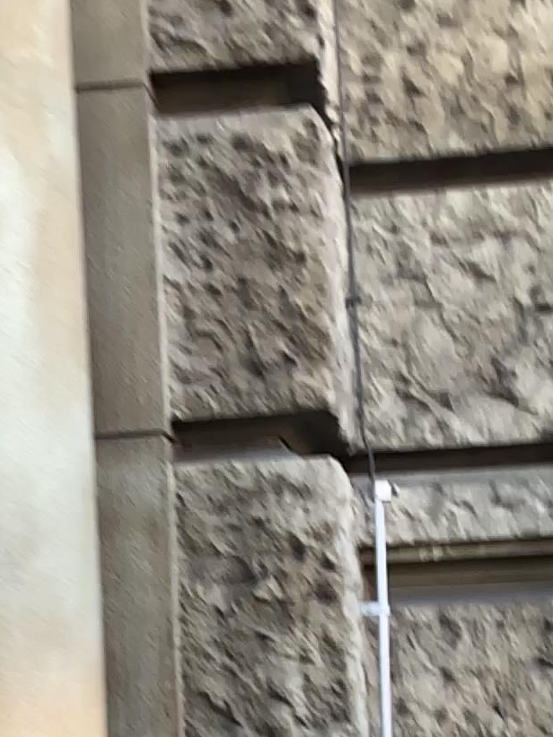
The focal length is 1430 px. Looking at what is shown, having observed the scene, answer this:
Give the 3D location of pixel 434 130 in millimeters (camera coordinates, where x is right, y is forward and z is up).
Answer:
(274, 2510, 406)

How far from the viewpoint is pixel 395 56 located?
253 centimetres

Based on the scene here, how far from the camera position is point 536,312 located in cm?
243

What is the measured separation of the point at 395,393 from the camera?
2.44 metres

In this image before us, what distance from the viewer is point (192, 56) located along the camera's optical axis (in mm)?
2150

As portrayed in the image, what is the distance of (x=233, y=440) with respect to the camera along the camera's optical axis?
2022 millimetres

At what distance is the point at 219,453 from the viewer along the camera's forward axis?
6.63 feet

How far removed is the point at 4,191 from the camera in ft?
4.99

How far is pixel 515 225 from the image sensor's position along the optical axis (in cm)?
246

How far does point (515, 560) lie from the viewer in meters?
2.41

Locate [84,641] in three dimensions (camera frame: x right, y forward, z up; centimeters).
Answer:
(-20, 147, -28)

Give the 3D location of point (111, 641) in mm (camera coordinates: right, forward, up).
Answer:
(-226, 1940, -375)
